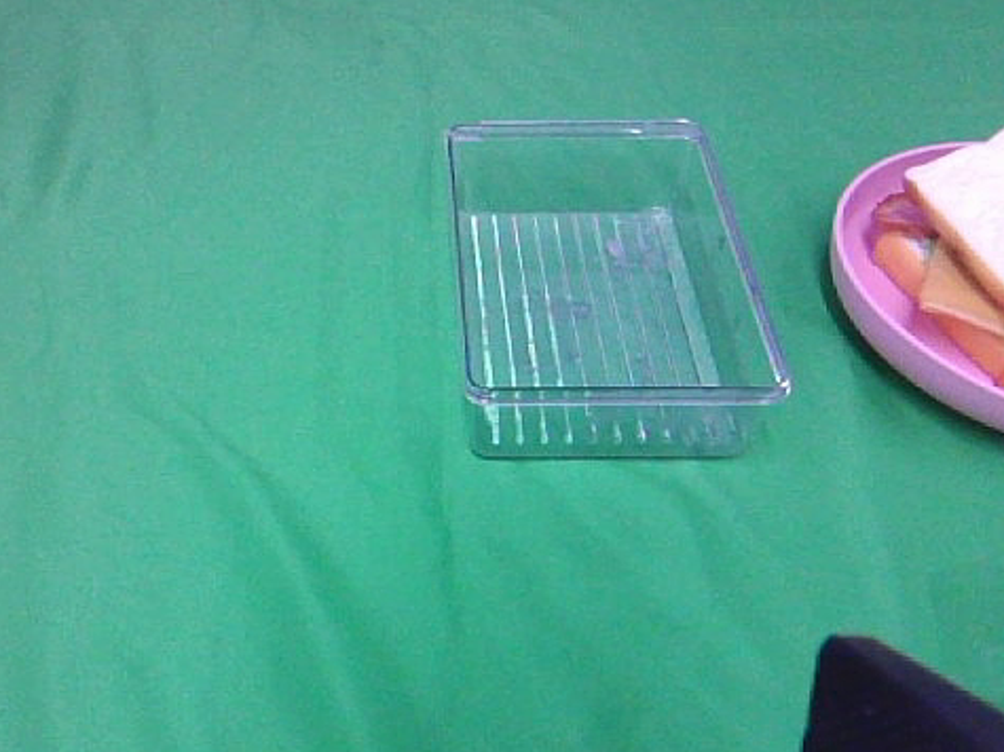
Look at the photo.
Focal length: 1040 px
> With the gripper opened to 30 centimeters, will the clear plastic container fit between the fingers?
yes
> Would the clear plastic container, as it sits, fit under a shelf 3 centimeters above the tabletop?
no
